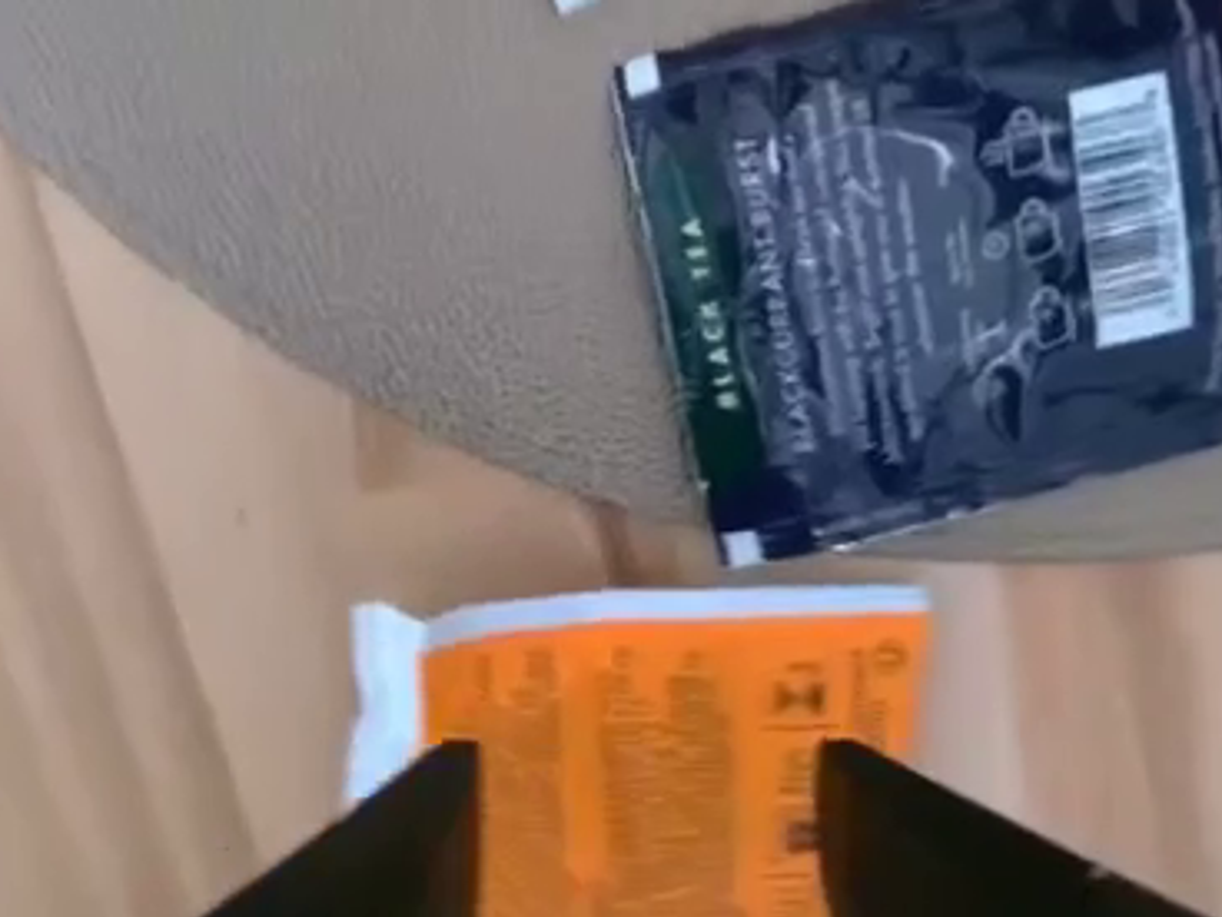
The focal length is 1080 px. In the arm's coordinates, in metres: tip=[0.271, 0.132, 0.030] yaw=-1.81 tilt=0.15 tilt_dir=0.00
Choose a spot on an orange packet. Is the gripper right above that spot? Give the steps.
Orange packet: at (649, 699)
Going straight down, the gripper lands at: (643, 701)
Offset right in the image ≈ 0.001 m
Offset up in the image ≈ 0.000 m
Image right, in the arm's axes = (cos(yaw), sin(yaw)) = (cos(-1.81), sin(-1.81)) = (-0.237, -0.972)
Image up, in the arm's axes = (-sin(yaw), cos(yaw)) = (0.972, -0.237)
Move = offset right * image right + offset up * image up = 0.001 * (-0.237, -0.972) + 0.000 * (0.972, -0.237) = (0.000, -0.001) m
Target = tip + move = (0.271, 0.132) + (0.000, -0.001) = (0.271, 0.131) m
Distance to move = sqrt(0.000^2 + (-0.001)^2) = 0.001 m
Lined up (within 0.02 m)? 0.001 < 0.02, so yes
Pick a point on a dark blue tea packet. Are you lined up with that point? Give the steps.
Dark blue tea packet: at (934, 171)
Going straight down, the gripper lands at: (643, 701)
Offset right in the image ≈ 0.035 m
Offset up in the image ≈ 0.066 m
Image right, in the arm's axes = (cos(yaw), sin(yaw)) = (cos(-1.81), sin(-1.81)) = (-0.237, -0.972)
Image up, in the arm's axes = (-sin(yaw), cos(yaw)) = (0.972, -0.237)
Move = offset right * image right + offset up * image up = 0.035 * (-0.237, -0.972) + 0.066 * (0.972, -0.237) = (0.056, -0.050) m
Target = tip + move = (0.271, 0.132) + (0.056, -0.050) = (0.327, 0.082) m
Distance to move = sqrt(0.056^2 + (-0.050)^2) = 0.075 m
Lined up (within 0.02 m)? 0.075 >= 0.02, so no
